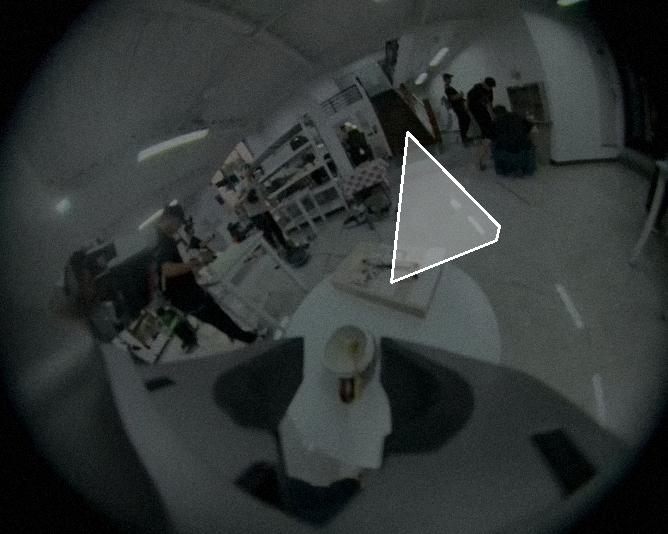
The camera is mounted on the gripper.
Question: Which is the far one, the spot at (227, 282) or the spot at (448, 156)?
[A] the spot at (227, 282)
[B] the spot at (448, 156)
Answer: B

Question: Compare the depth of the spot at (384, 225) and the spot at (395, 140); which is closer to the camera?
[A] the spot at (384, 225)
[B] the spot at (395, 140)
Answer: A

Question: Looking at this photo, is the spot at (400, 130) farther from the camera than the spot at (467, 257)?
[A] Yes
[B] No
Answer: A

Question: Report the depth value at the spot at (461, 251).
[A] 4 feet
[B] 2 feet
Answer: A

